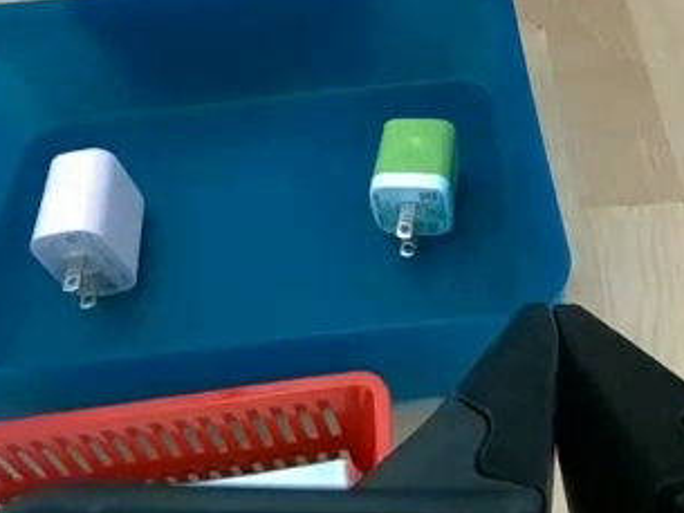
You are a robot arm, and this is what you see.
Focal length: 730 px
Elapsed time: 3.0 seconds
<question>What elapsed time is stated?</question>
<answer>The stated elapsed time is 3.0 seconds.</answer>
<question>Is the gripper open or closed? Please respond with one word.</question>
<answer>Closed</answer>
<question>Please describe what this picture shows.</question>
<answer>The picture shows a white plug adapter and a green and white one resting in a blue tray, with a slotted red basket and a black gripper in the foreground above a light wooden surface.</answer>
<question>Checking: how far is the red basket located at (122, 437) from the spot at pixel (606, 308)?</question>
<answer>~174 mm.</answer>
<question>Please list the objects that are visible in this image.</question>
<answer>The visible objects are two plug adapters, a blue tray, a red basket with a white item in it, and a black gripper.</answer>
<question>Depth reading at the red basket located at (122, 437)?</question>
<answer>~228 mm.</answer>
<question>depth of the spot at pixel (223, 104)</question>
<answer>~377 mm.</answer>
